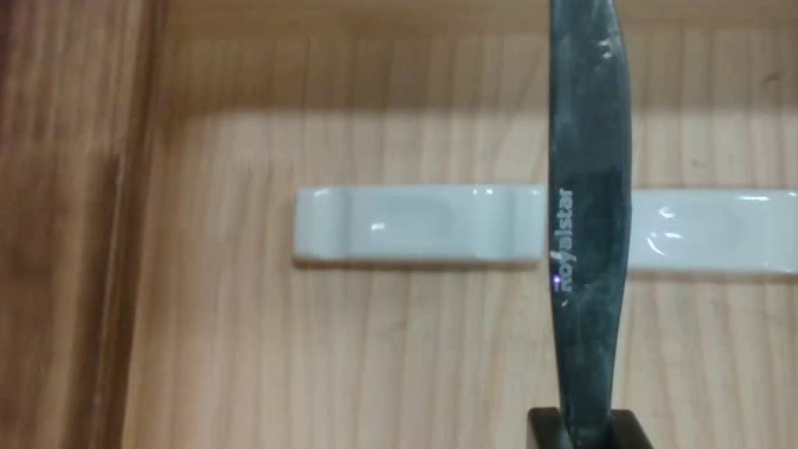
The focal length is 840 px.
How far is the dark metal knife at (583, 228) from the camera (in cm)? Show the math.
Real size ≈ 1.6 cm
Edge pixels: (550, 228), (629, 228)
Size in the image = 629 - 550 = 79 px
Distance from the camera = focal length × real size / size in the image = 840 × 1.6 / 79 = 17.0 cm
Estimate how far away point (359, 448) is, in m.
0.384
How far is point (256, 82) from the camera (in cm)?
41.6
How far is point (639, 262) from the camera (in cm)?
36.4
